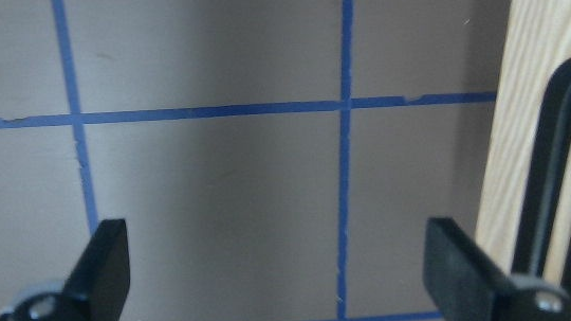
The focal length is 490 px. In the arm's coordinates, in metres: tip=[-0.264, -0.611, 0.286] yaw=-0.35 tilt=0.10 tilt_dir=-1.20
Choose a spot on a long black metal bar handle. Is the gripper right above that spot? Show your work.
Long black metal bar handle: pixel (553, 134)
Where the gripper would land: (240, 63)
Offset right in the picture ~ 0.124 m
Offset up in the picture ~ 0.009 m, after correcting for the viewing angle (in raw pixels, the point is below the landing spot)
Picture right, in the arm's axes = (cos(yaw), sin(yaw)) = (cos(-0.35), sin(-0.35)) = (0.939, -0.343)
Picture up, in the arm's axes = (-sin(yaw), cos(yaw)) = (0.343, 0.939)
Move = offset right * picture right + offset up * picture up = 0.124 * (0.939, -0.343) + 0.009 * (0.343, 0.939) = (0.120, -0.034) m
Target = tip + move = (-0.264, -0.611) + (0.120, -0.034) = (-0.144, -0.645) m
Length of the move = sqrt(0.120**2 + (-0.034)**2) = 0.125 m
Lined up (within 0.02 m)? 0.125 >= 0.02, so no
